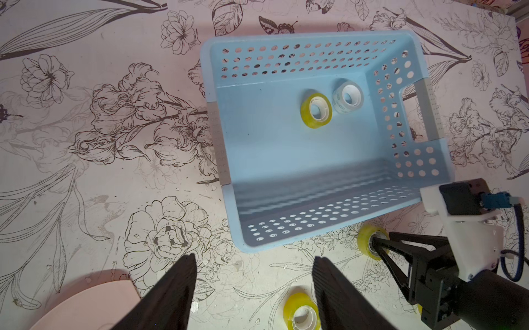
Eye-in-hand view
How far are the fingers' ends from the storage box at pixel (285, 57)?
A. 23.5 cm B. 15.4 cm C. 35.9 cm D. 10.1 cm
A.
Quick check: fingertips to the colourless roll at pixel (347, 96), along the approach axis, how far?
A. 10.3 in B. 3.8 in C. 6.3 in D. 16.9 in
A.
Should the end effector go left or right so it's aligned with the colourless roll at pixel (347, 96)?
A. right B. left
A.
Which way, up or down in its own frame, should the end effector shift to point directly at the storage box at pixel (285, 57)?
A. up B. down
A.
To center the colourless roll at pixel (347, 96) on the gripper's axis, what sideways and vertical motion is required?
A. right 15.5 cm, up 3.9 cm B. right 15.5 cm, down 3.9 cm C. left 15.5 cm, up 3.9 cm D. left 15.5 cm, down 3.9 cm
A.
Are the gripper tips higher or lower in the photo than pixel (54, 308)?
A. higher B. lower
A.
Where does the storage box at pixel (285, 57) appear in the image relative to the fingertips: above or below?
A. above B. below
A.
